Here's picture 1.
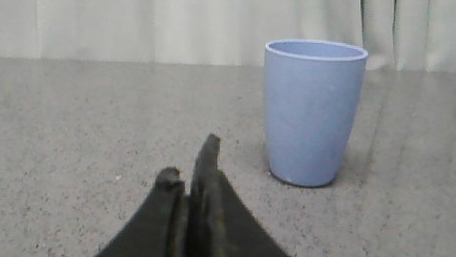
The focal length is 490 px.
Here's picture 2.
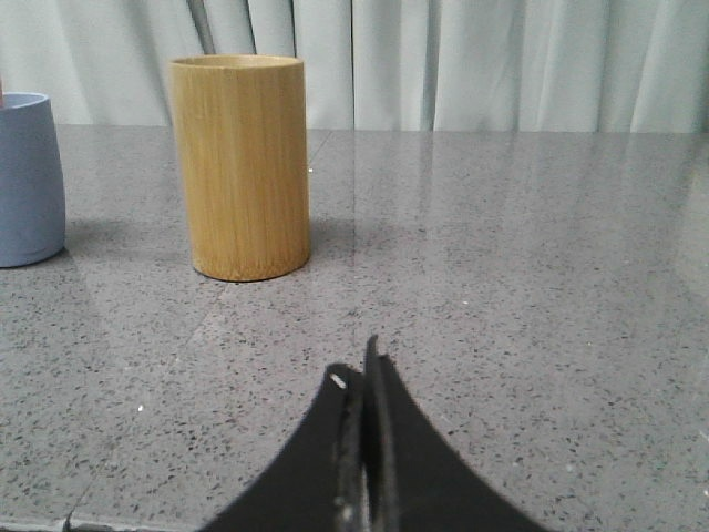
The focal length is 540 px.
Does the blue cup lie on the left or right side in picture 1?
right

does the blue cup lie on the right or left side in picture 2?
left

